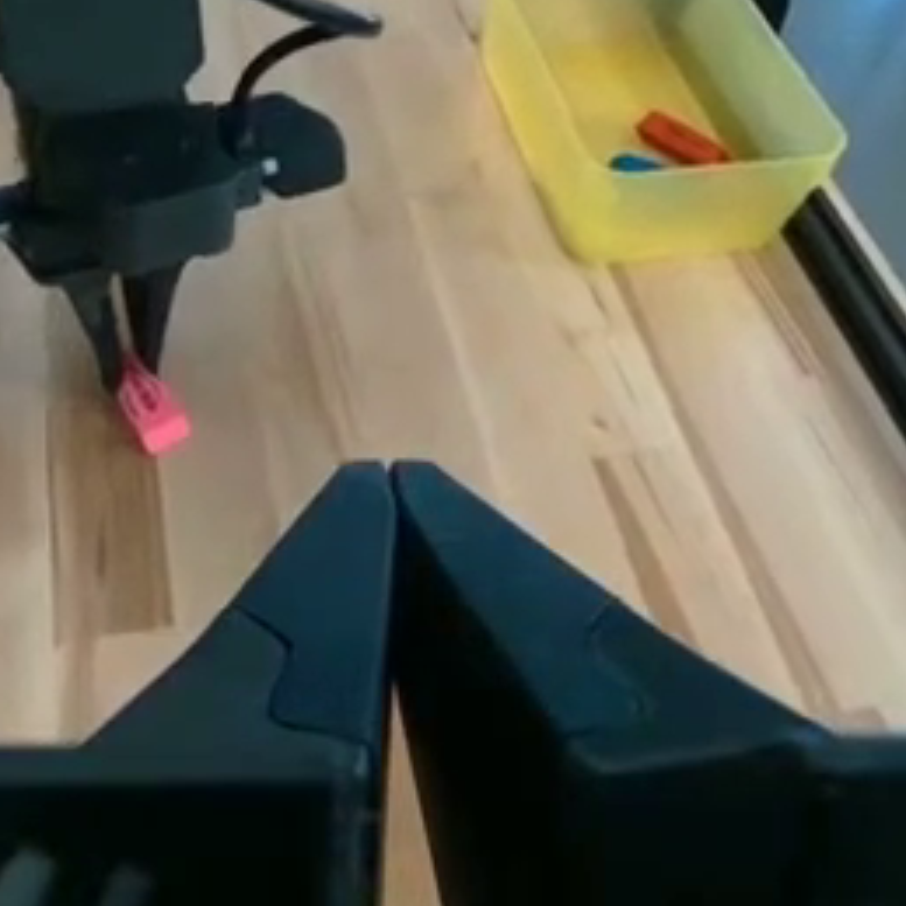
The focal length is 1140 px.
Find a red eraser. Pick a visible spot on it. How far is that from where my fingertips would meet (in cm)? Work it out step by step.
Where the fingertips would meet: at (402, 505), depth ≈ 10.9 cm
Red eraser: at (155, 418), depth ≈ 46.9 cm
Ahead = object depth − fingertip depth = 46.9 − 10.9 = 36.0 cm
Right of the fingertips ≈ -6.7 cm
Down from the fingertips ≈ 2.5 cm
Straight-line distance = √(ahead² + right² + down²) = √(36.0² + (-6.7)² + 2.5²) = 36.7 cm
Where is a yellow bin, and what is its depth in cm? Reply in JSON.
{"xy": [624, 33], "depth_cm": 65.7}
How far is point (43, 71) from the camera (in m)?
0.353
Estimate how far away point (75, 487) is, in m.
0.456
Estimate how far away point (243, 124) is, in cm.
40.0
